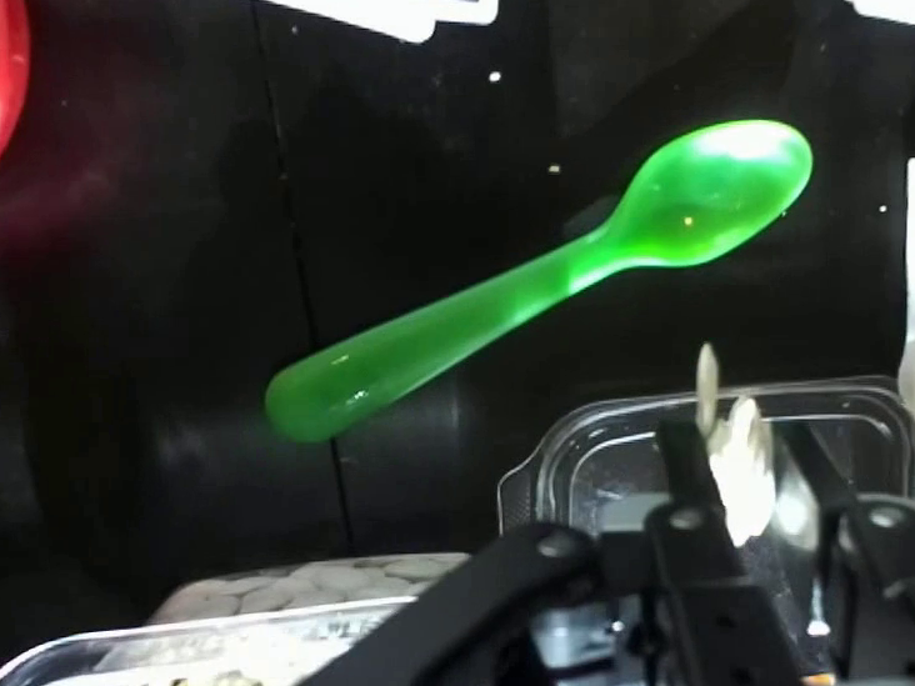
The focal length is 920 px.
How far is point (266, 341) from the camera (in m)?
0.25
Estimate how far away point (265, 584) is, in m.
0.25
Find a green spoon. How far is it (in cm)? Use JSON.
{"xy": [721, 181], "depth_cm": 23.9}
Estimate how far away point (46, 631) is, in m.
0.26
